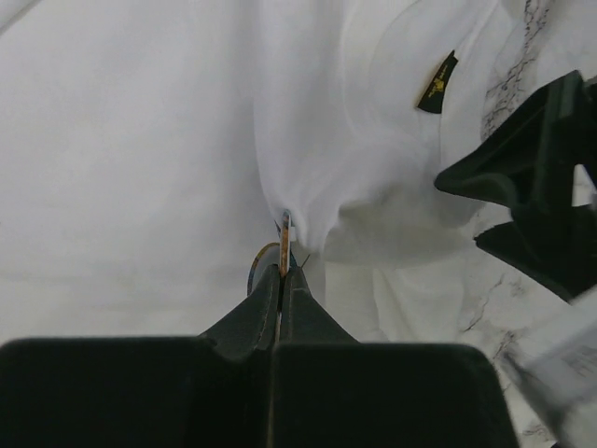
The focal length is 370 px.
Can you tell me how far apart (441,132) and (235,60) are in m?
0.15

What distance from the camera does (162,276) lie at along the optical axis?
0.24 m

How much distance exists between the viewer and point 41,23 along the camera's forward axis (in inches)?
8.34

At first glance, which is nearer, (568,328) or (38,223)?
(568,328)

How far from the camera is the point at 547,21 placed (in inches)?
10.29

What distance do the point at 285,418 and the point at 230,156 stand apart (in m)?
0.22

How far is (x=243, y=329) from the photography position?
0.08 m

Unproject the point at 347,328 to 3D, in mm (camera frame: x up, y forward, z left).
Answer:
(-73, 266, -34)

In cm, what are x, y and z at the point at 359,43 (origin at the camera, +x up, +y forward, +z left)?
(12.1, 23.8, -3.8)

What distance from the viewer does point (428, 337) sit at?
0.895 ft

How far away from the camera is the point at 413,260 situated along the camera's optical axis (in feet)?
0.81

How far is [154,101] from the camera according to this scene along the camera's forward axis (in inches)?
8.97

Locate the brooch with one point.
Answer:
(284,235)

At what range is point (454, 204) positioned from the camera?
0.24 m

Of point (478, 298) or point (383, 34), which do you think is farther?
point (478, 298)

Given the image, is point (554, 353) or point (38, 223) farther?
point (38, 223)

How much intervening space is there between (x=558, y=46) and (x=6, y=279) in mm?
412
